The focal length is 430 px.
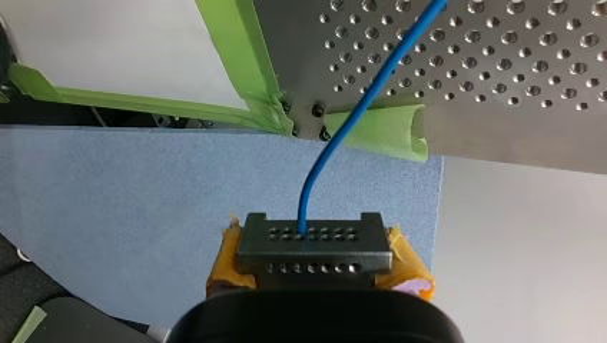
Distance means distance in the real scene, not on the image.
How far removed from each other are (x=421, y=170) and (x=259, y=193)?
0.18 meters

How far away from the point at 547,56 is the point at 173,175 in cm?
37.9

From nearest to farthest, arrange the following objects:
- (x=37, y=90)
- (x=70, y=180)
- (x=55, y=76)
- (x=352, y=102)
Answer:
(x=352, y=102) < (x=55, y=76) < (x=37, y=90) < (x=70, y=180)

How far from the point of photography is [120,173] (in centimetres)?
50.4

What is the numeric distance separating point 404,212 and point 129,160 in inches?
12.19

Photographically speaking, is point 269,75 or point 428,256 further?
point 428,256

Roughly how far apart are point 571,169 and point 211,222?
15.20 inches

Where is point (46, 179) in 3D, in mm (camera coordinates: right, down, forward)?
(-323, -5, 540)

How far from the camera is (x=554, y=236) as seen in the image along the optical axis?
0.55 meters

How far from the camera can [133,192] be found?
1.721ft

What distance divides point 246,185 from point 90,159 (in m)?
0.18

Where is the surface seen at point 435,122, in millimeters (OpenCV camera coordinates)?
(100, -47, 330)

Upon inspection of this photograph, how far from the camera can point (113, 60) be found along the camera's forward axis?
0.40 m

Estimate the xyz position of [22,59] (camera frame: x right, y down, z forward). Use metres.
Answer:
(-0.293, -0.129, 0.446)

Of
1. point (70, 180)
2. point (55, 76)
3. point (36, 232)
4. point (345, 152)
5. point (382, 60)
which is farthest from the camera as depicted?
point (36, 232)

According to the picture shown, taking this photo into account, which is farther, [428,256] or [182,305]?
[182,305]

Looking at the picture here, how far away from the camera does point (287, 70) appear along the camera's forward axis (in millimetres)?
331

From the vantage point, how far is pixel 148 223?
1.867 feet

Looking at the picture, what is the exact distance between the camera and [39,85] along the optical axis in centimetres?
47.9

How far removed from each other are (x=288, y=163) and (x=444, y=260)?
0.39m

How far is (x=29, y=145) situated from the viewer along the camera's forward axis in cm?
49.8

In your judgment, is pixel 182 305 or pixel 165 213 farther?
pixel 182 305

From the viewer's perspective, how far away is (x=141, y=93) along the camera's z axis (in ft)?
1.42
